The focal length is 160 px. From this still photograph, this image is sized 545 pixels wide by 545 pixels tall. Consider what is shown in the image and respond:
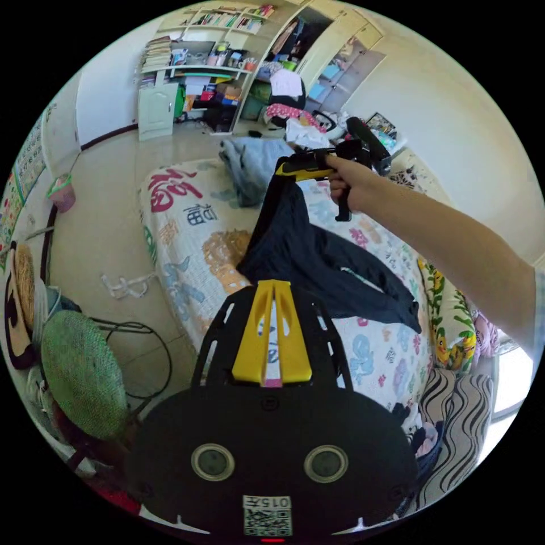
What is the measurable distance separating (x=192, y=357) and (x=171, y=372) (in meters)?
0.132

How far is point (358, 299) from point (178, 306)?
0.528 m

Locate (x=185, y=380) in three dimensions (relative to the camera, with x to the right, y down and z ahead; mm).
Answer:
(-417, 479, 588)

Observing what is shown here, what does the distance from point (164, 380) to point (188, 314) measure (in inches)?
21.04

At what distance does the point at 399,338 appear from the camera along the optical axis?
0.556 m

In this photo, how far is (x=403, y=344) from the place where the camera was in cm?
55.5

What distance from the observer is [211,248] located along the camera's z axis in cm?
37.7

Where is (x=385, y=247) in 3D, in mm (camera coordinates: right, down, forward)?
(642, -174, 781)

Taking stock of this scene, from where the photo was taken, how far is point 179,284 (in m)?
0.349

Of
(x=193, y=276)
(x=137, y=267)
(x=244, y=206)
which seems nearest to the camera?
(x=193, y=276)

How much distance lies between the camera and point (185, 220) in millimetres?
371

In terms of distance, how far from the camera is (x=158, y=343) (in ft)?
1.966

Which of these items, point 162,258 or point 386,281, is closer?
point 162,258

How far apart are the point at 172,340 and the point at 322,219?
0.869 m

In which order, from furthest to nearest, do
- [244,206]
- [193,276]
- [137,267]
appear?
[137,267]
[244,206]
[193,276]

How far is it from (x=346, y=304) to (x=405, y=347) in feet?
1.590

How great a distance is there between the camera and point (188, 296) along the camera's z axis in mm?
342

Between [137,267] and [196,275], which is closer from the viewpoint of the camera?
[196,275]

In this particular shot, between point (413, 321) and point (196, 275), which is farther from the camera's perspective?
point (413, 321)

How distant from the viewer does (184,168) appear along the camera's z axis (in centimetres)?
42.7

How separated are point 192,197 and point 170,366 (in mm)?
722

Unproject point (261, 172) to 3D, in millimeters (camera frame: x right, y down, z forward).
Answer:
(-37, -305, 403)

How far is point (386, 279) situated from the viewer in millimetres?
583
